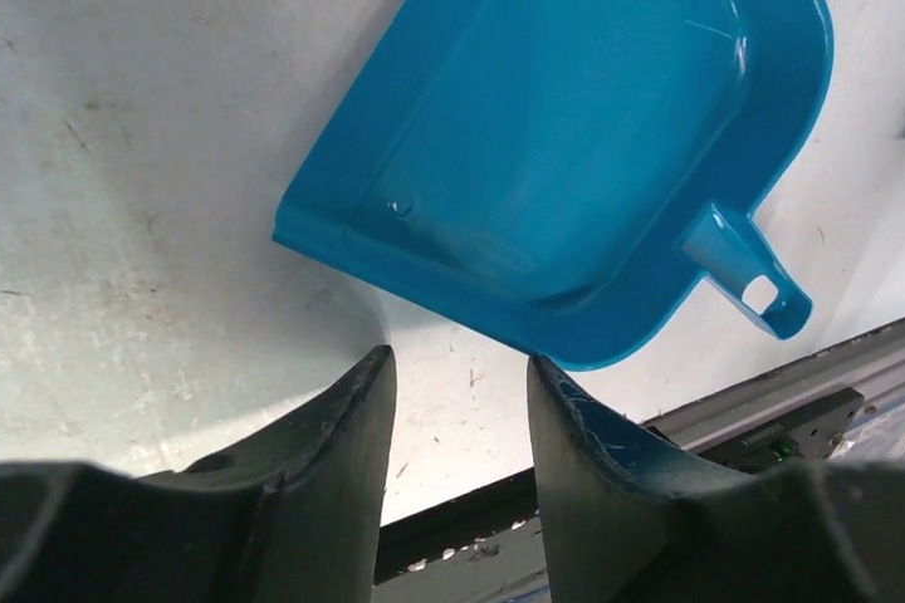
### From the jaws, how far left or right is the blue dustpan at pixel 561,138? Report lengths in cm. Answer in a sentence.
Lining my fingers up with the blue dustpan at pixel 561,138 takes a sideways move of 2.8 cm to the right.

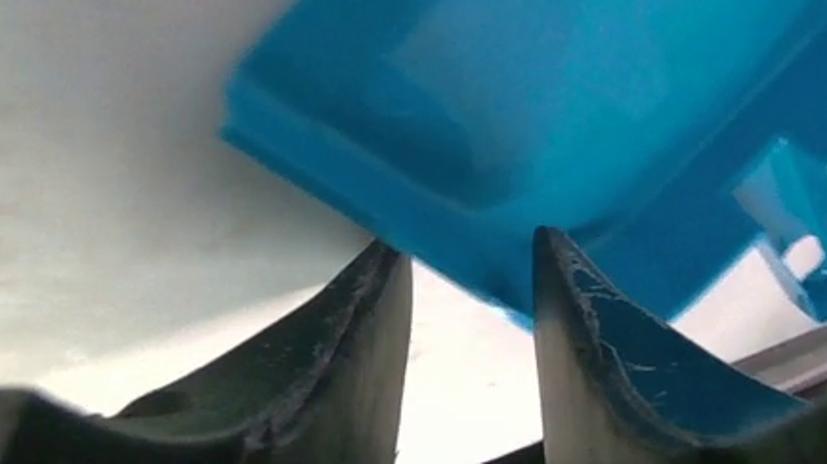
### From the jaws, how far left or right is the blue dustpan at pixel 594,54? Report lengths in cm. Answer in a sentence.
Lining my fingers up with the blue dustpan at pixel 594,54 takes a sideways move of 2.5 cm to the right.

